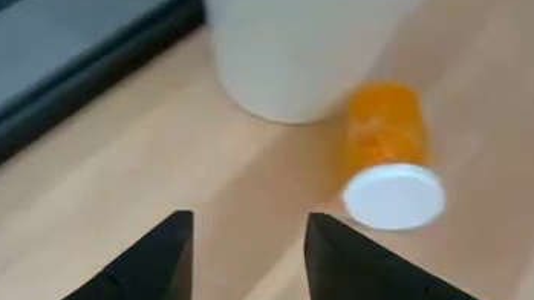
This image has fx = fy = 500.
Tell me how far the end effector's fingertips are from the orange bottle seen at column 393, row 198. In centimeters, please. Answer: 15.0
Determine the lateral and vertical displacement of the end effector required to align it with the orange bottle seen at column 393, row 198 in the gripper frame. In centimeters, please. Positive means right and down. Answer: 7.9, 4.6
